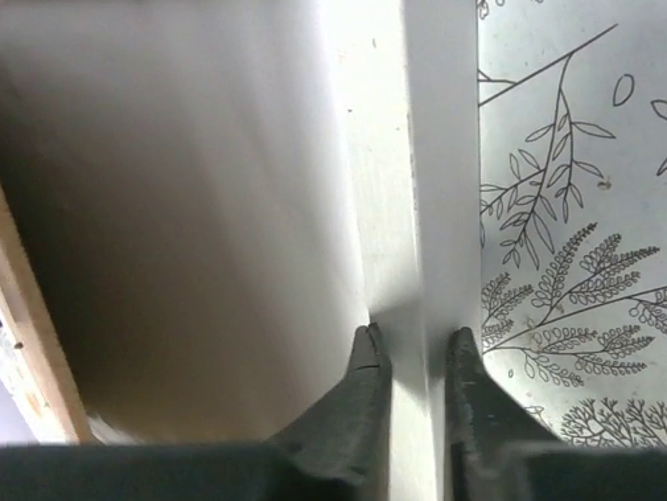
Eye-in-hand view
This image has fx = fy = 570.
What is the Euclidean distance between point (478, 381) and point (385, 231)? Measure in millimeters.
39 mm.
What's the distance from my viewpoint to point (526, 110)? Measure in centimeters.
11.9 cm.
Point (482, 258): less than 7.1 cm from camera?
Nope.
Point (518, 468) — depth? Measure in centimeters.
3.7 cm.
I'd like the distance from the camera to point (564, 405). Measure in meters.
0.142 m.
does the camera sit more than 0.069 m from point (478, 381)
Yep.
